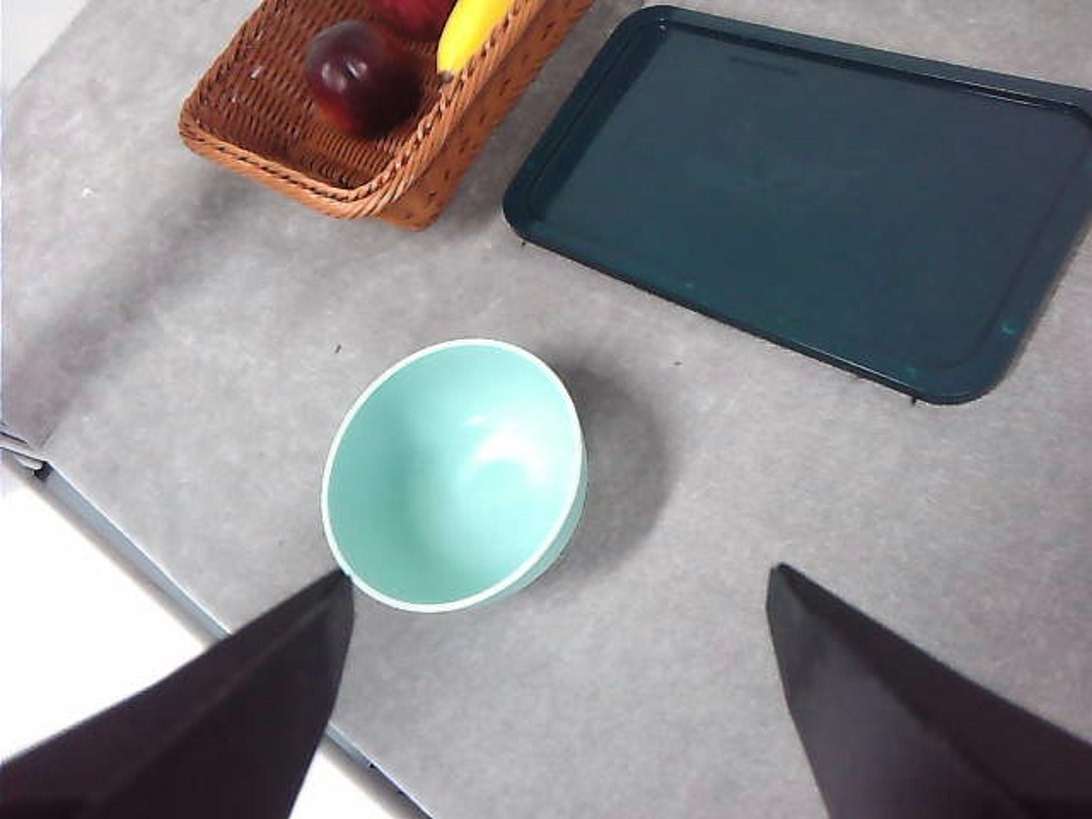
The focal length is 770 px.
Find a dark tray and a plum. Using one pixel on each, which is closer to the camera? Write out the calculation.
Dark tray: pixel (802, 190), depth ≈ 37.5 cm
Plum: pixel (360, 77), depth ≈ 44.1 cm
Depths: 37.5 < 44.1
Answer: dark tray
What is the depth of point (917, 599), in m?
0.29
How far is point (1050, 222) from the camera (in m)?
0.33
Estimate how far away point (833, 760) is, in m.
0.10
